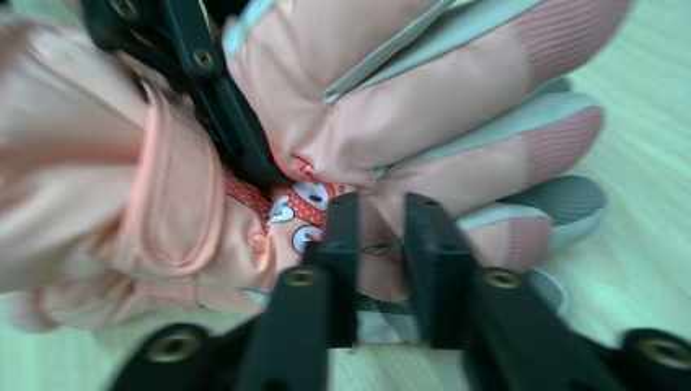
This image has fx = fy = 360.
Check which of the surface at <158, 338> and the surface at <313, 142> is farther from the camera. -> the surface at <313, 142>
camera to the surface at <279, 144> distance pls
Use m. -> 0.111 meters
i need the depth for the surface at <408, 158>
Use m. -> 0.094 meters
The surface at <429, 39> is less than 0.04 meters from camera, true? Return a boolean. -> false
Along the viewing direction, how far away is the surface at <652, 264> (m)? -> 0.127 meters
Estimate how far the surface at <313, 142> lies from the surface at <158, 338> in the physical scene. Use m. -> 0.071 meters
